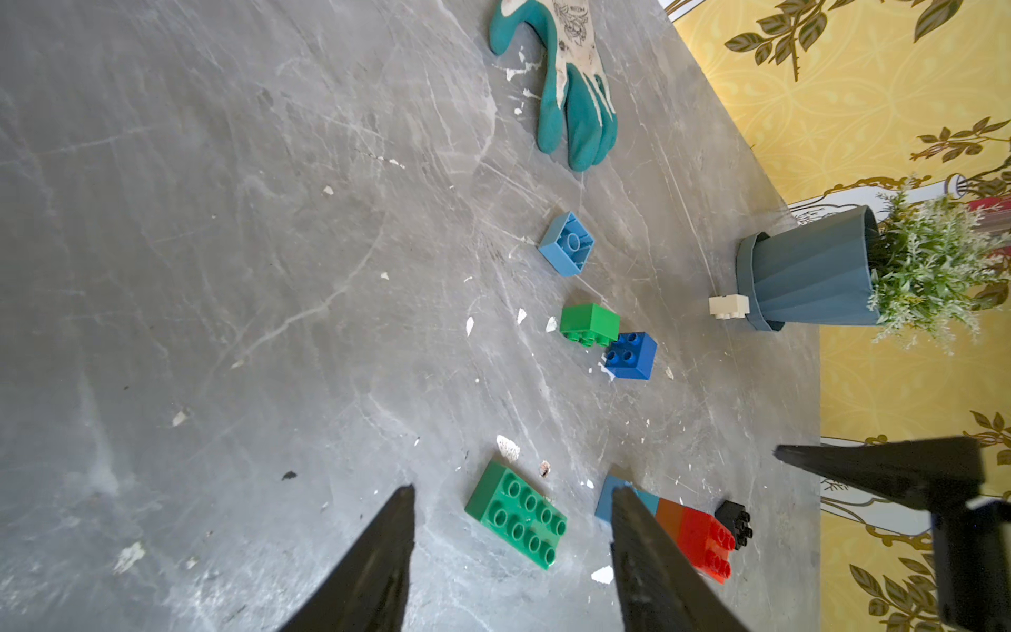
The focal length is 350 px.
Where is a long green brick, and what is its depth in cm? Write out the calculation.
Location: (516, 514)
Endpoints: (478, 483), (558, 543)
Apparent size = √((558 - 478)² + (543 - 483)²) = 100 px
Actual size ≈ 6.6 cm
Distance from the camera = focal length × actual size / apparent size = 350 × 6.6 / 100 = 23.1 cm
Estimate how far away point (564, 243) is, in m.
0.262
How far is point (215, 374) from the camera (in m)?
0.152
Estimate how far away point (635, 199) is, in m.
0.358
